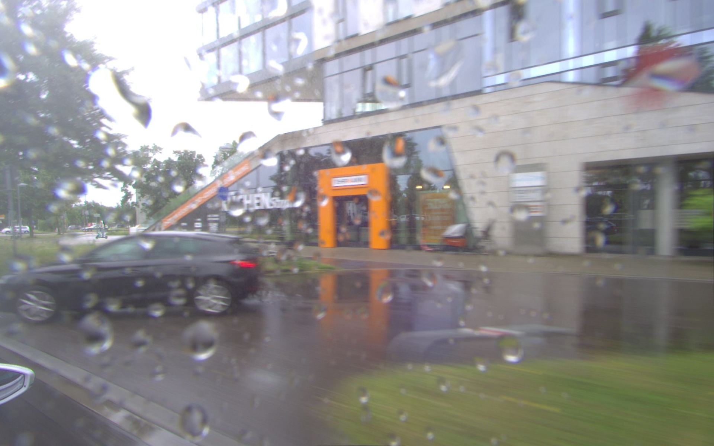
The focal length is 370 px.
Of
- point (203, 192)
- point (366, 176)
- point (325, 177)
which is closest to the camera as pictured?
point (366, 176)

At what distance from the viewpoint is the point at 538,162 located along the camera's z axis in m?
14.4

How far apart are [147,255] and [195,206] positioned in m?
23.0

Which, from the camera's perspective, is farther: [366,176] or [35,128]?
[366,176]

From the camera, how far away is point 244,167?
939 inches

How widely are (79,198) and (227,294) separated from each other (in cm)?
5633

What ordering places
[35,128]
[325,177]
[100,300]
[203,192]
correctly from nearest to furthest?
[100,300] → [35,128] → [325,177] → [203,192]

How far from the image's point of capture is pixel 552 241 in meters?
14.2

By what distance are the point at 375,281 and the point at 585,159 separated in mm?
10041

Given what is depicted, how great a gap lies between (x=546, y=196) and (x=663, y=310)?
26.0 ft

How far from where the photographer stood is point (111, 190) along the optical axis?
1381 centimetres

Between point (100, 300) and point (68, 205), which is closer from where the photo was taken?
point (100, 300)

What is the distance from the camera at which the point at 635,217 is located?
554 inches

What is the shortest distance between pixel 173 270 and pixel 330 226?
1348cm

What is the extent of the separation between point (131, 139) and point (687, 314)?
59.1 feet

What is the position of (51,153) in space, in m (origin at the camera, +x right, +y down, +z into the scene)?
(-10.45, -2.52, 12.46)

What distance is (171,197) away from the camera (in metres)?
68.5

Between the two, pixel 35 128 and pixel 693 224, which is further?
pixel 693 224

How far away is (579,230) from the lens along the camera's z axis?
44.9ft

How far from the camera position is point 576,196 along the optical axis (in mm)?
13743

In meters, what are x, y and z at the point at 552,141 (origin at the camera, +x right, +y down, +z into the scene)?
(7.54, -3.29, 14.11)

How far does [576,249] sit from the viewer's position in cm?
1377

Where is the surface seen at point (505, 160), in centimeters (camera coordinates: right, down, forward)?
(610, -273, 1502)
